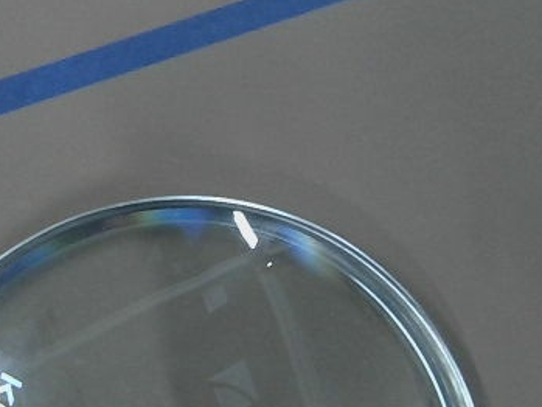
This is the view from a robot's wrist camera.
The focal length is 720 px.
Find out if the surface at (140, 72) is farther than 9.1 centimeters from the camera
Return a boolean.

true

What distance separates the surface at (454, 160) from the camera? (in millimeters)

approximately 227 millimeters

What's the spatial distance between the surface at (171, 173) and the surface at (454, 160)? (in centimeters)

approximately 8.7 centimeters

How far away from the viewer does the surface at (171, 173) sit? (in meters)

approximately 0.211 meters

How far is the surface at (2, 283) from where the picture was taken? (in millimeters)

approximately 199 millimeters

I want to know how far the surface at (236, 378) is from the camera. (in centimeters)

approximately 21.2 centimeters

